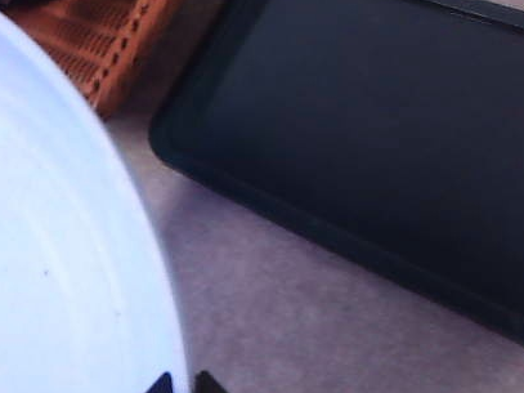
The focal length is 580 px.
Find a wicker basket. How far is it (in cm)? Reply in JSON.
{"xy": [99, 32], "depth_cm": 40.9}
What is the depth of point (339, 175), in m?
0.33
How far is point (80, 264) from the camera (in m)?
0.14
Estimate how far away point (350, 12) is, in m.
0.35
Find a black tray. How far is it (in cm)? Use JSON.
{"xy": [394, 116], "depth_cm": 32.7}
